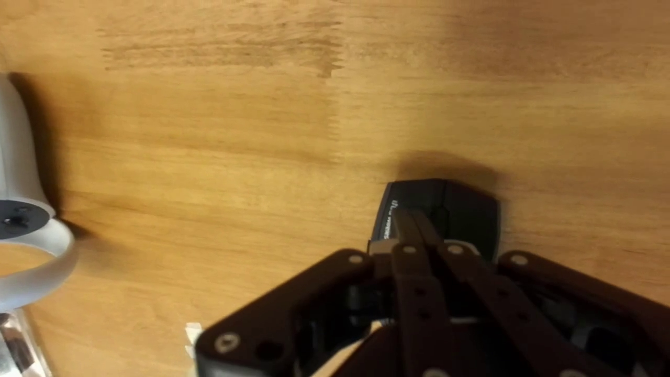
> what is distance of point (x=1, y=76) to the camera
The camera is 22.1 cm from point (x=1, y=76).
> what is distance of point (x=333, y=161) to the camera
The camera is 20.4 cm from point (x=333, y=161).
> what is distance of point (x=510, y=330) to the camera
The camera is 8.4 cm from point (x=510, y=330).
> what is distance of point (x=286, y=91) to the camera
The camera is 19.5 cm from point (x=286, y=91).
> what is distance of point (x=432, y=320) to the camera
The camera is 8.6 cm from point (x=432, y=320).
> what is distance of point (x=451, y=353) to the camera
The camera is 7.5 cm from point (x=451, y=353).
